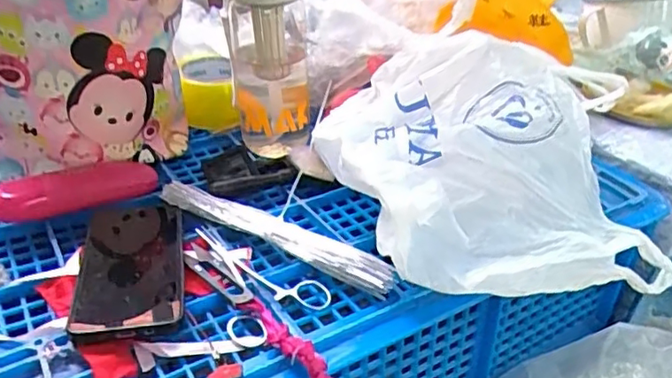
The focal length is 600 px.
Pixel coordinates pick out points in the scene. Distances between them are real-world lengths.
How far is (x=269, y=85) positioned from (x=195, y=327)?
32.4 centimetres

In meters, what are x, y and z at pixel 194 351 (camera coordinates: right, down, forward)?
(-0.100, 0.115, 0.420)

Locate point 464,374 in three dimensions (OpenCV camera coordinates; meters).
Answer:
(0.119, 0.172, 0.549)

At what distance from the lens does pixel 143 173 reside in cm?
60.5

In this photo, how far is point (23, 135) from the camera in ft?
1.839

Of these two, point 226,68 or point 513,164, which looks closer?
point 513,164

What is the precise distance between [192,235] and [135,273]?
164 millimetres

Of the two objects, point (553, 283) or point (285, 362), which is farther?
point (553, 283)

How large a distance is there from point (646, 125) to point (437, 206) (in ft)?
1.249

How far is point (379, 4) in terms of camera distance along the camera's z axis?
637 mm

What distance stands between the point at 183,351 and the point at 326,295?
11.8cm

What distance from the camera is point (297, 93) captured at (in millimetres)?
713

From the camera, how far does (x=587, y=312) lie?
640 mm

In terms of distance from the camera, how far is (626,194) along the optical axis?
0.586 metres

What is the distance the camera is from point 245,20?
0.670 m

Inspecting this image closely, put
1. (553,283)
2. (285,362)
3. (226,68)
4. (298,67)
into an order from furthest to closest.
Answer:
(226,68) → (298,67) → (553,283) → (285,362)

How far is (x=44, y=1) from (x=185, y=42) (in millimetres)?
286

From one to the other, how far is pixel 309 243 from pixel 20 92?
0.292 m

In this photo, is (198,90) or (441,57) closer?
(441,57)

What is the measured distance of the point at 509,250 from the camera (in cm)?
47.9

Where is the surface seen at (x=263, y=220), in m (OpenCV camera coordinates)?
(-0.065, 0.028, 0.531)

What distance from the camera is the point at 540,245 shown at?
46.9cm

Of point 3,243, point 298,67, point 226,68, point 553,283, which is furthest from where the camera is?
point 226,68
